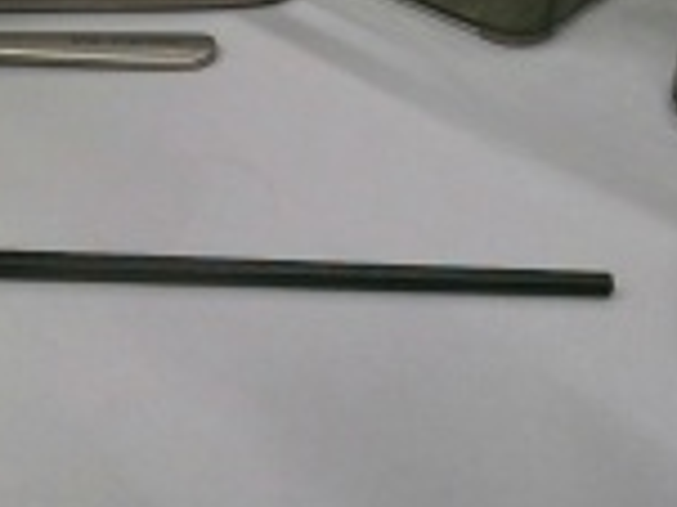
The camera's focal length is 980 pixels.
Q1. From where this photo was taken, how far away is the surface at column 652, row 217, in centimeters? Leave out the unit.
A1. 20.0

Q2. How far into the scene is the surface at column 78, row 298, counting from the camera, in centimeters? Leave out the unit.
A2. 19.1

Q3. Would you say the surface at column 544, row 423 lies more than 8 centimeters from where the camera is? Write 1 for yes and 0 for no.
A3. 1

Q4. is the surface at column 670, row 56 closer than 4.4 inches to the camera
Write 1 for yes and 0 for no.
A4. 0

